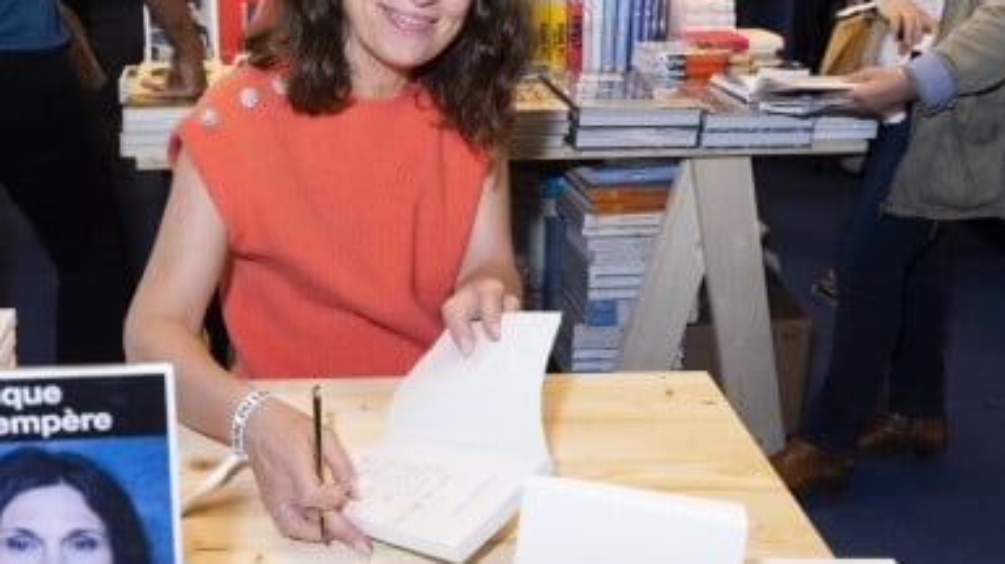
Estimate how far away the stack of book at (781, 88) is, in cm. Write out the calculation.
Edges: (709, 82), (845, 94)
Actual size ≈ 27.5 cm
Size in the image = √((845 - 709)² + (94 - 82)²) = 137 px
Focal length ≈ 1280 px
Distance from the camera = focal length · actual size / size in the image = 1280 · 27.5 / 137 = 256.9 cm
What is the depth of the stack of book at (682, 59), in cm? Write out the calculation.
Edges: (632, 61), (730, 61)
Actual size ≈ 21.9 cm
Size in the image = 730 - 632 = 98 px
Distance from the camera = focal length · actual size / size in the image = 1280 · 21.9 / 98 = 286.0 cm
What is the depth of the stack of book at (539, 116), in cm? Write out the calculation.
Edges: (538, 74), (528, 160)
Actual size ≈ 18.0 cm
Size in the image = √((538 - 528)² + (160 - 74)²) = 87 px
Distance from the camera = focal length · actual size / size in the image = 1280 · 18.0 / 87 = 264.8 cm
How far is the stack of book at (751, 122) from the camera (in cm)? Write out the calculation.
Edges: (699, 125), (814, 126)
Actual size ≈ 23.8 cm
Size in the image = √((814 - 699)² + (126 - 125)²) = 115 px
Distance from the camera = focal length · actual size / size in the image = 1280 · 23.8 / 115 = 264.9 cm
